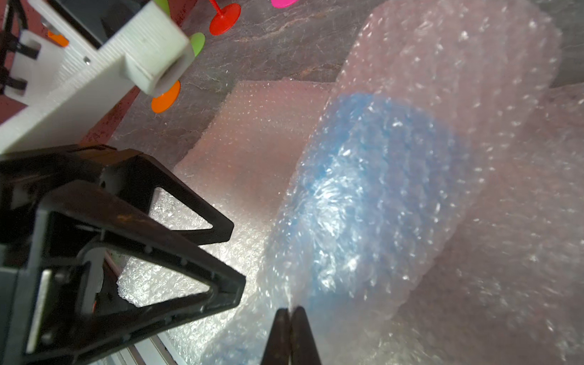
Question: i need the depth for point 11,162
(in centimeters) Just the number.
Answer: 8.5

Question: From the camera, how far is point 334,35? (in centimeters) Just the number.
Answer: 33.8

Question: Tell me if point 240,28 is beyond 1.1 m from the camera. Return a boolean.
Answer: false

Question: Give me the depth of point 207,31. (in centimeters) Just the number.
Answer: 49.3

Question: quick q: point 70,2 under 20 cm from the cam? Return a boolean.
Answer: true

